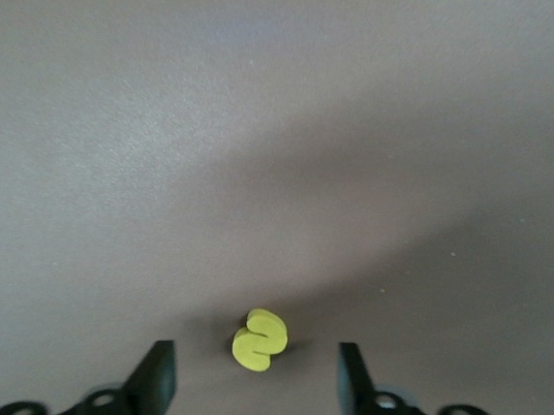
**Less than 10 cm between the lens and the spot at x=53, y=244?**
No.

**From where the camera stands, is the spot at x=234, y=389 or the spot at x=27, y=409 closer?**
spot at x=27, y=409

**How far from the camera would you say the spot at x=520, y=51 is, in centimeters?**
15.8

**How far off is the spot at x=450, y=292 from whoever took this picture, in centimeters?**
17.3

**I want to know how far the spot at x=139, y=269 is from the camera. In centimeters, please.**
17.4

